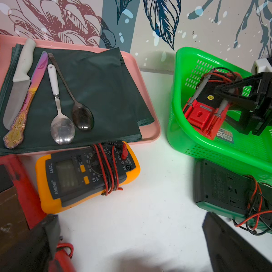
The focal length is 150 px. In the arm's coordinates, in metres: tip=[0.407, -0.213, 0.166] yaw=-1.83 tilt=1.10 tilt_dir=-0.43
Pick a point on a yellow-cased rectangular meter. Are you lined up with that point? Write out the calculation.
Yellow-cased rectangular meter: at (86, 174)
Going straight down, the gripper lands at: (100, 233)
Offset right in the picture ≈ -0.031 m
Offset up in the picture ≈ 0.062 m
Picture right, in the arm's axes = (cos(yaw), sin(yaw)) = (cos(-1.83), sin(-1.83)) = (-0.256, -0.967)
Picture up, in the arm's axes = (-sin(yaw), cos(yaw)) = (0.967, -0.256)
Move = offset right × picture right + offset up × picture up = -0.031 × (-0.256, -0.967) + 0.062 × (0.967, -0.256) = (0.068, 0.014) m
Target = tip + move = (0.407, -0.213) + (0.068, 0.014) = (0.475, -0.199) m
Length of the move = √(0.068² + 0.014²) = 0.069 m
Lined up (within 0.02 m)? 0.069 ≥ 0.02, so no
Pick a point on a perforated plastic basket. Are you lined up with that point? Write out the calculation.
Perforated plastic basket: at (223, 160)
Going straight down, the gripper lands at: (100, 233)
Offset right in the picture ≈ 0.215 m
Offset up in the picture ≈ 0.111 m
Picture right, in the arm's axes = (cos(yaw), sin(yaw)) = (cos(-1.83), sin(-1.83)) = (-0.256, -0.967)
Picture up, in the arm's axes = (-sin(yaw), cos(yaw)) = (0.967, -0.256)
Move = offset right × picture right + offset up × picture up = 0.215 × (-0.256, -0.967) + 0.111 × (0.967, -0.256) = (0.052, -0.236) m
Target = tip + move = (0.407, -0.213) + (0.052, -0.236) = (0.459, -0.449) m
Length of the move = √(0.052² + (-0.236)²) = 0.242 m
Lined up (within 0.02 m)? 0.242 ≥ 0.02, so no
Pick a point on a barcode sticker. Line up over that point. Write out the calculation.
Barcode sticker: at (224, 136)
Going straight down, the gripper lands at: (100, 233)
Offset right in the picture ≈ 0.287 m
Offset up in the picture ≈ 0.196 m
Picture right, in the arm's axes = (cos(yaw), sin(yaw)) = (cos(-1.83), sin(-1.83)) = (-0.256, -0.967)
Picture up, in the arm's axes = (-sin(yaw), cos(yaw)) = (0.967, -0.256)
Move = offset right × picture right + offset up × picture up = 0.287 × (-0.256, -0.967) + 0.196 × (0.967, -0.256) = (0.116, -0.328) m
Target = tip + move = (0.407, -0.213) + (0.116, -0.328) = (0.523, -0.541) m
Length of the move = √(0.116² + (-0.328)²) = 0.348 m
Lined up to begin with (within 0.02 m)? 0.348 ≥ 0.02, so no
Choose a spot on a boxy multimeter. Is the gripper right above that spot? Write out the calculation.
Boxy multimeter: at (204, 117)
Going straight down, the gripper lands at: (100, 233)
Offset right in the picture ≈ 0.174 m
Offset up in the picture ≈ 0.179 m
Picture right, in the arm's axes = (cos(yaw), sin(yaw)) = (cos(-1.83), sin(-1.83)) = (-0.256, -0.967)
Picture up, in the arm's axes = (-sin(yaw), cos(yaw)) = (0.967, -0.256)
Move = offset right × picture right + offset up × picture up = 0.174 × (-0.256, -0.967) + 0.179 × (0.967, -0.256) = (0.129, -0.214) m
Target = tip + move = (0.407, -0.213) + (0.129, -0.214) = (0.536, -0.427) m
Length of the move = √(0.129² + (-0.214)²) = 0.250 m
Lined up (within 0.02 m)? 0.250 ≥ 0.02, so no
